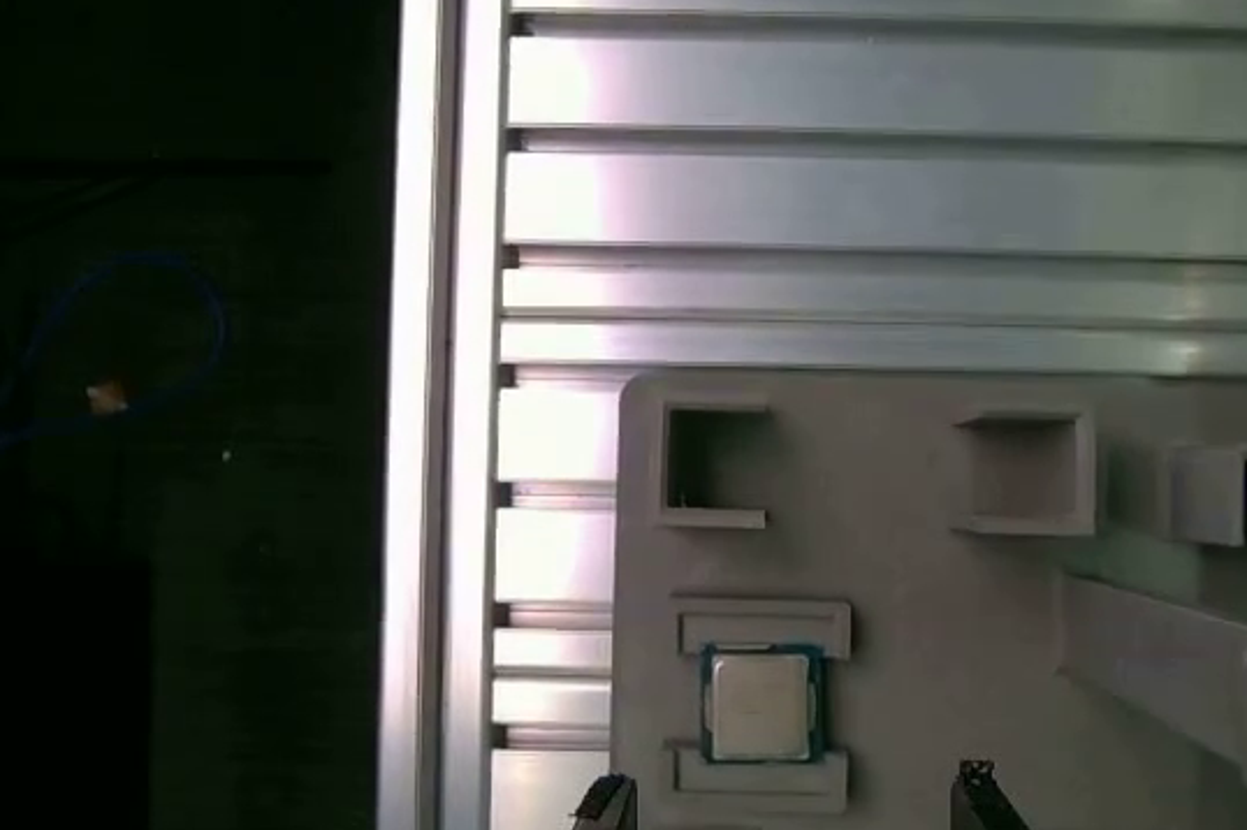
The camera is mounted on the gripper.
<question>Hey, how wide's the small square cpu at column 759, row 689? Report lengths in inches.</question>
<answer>The small square cpu at column 759, row 689: about 1.4 inches.</answer>
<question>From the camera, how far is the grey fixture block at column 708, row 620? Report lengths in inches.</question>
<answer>Approximately 11.3 inches.</answer>
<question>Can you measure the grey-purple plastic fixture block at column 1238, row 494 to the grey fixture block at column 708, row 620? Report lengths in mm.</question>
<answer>Best guess: 159 millimetres.</answer>
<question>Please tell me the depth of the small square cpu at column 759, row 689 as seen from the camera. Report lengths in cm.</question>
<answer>28.2 centimetres or so.</answer>
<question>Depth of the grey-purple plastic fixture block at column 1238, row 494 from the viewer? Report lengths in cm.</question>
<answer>Estimated at 25.6 centimetres.</answer>
